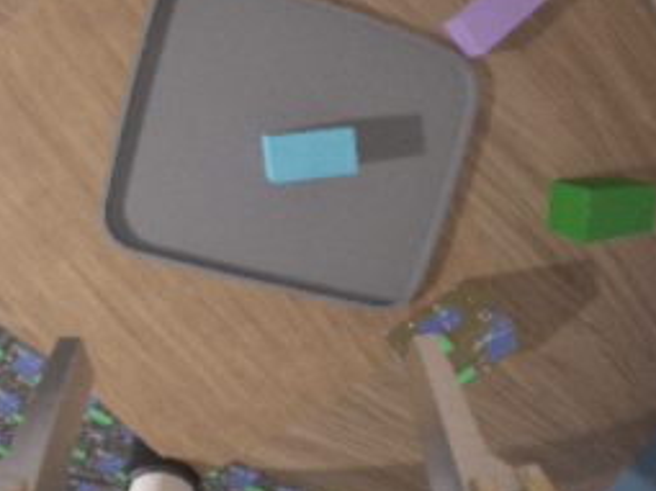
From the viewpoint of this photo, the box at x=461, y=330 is forty centimetres away.
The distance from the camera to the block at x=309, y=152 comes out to thirty-four centimetres.
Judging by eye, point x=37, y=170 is thirty-three centimetres from the camera.
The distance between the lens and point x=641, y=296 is fifty-six centimetres.
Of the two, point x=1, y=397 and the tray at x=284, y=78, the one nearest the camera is the tray at x=284, y=78.
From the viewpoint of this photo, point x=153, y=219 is thirty-six centimetres away.
